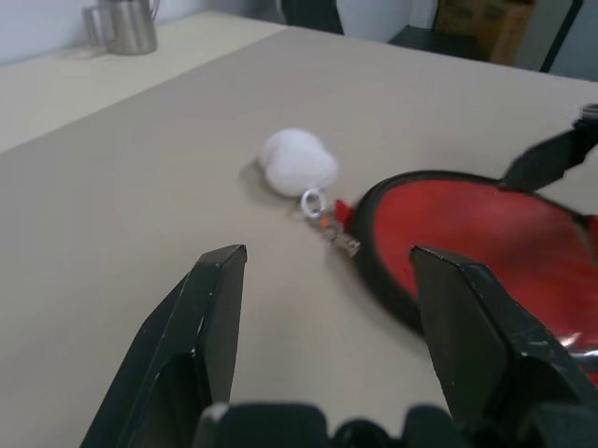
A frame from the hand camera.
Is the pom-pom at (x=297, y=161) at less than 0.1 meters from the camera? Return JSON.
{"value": false}

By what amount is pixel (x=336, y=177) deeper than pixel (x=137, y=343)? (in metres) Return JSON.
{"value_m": 0.249}

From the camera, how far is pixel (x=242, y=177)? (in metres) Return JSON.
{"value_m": 0.304}

